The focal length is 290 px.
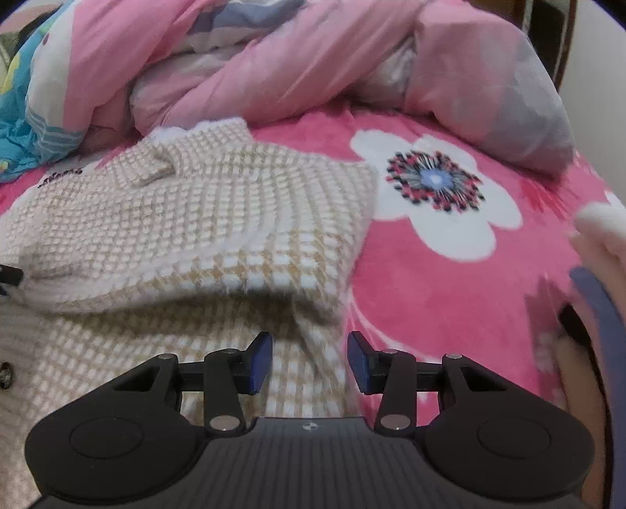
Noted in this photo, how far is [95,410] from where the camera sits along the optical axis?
0.165ft

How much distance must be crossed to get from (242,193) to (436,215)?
18.1cm

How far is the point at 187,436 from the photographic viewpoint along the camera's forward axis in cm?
5.0

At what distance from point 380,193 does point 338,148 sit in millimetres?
105

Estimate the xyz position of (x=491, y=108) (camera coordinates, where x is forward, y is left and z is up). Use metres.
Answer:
(0.324, -0.266, 0.234)

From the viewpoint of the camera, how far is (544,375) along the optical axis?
15.0 cm

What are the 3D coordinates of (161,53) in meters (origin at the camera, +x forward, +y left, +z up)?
(0.301, 0.217, 0.313)

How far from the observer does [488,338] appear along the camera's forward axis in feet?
0.571

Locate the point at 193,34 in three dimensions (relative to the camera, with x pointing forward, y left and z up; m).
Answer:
(0.304, 0.171, 0.343)

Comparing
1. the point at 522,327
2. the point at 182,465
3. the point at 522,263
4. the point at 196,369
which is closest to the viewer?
the point at 182,465

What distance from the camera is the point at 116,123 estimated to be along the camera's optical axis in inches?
14.53

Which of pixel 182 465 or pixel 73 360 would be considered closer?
pixel 182 465

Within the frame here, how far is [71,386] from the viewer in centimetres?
12.6

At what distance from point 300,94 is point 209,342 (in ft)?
1.220

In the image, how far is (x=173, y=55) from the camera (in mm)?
323

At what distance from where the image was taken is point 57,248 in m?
0.212

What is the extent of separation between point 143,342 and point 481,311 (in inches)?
9.15

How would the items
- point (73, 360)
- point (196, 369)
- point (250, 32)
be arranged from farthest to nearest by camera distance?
1. point (250, 32)
2. point (73, 360)
3. point (196, 369)

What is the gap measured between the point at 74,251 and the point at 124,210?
0.209 feet

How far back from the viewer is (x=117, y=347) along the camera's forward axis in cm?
15.1

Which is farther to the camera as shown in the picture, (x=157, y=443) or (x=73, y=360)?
(x=73, y=360)

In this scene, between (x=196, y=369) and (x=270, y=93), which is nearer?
(x=196, y=369)

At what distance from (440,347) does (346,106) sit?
0.407m
